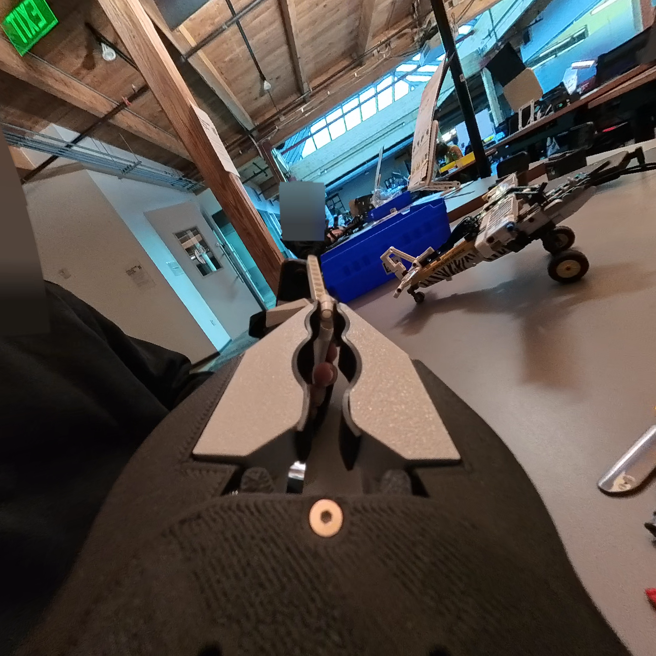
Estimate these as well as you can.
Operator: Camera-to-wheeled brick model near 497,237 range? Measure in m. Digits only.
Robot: 0.22
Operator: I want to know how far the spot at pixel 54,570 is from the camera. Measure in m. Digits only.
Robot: 0.18
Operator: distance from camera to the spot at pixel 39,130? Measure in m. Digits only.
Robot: 3.23
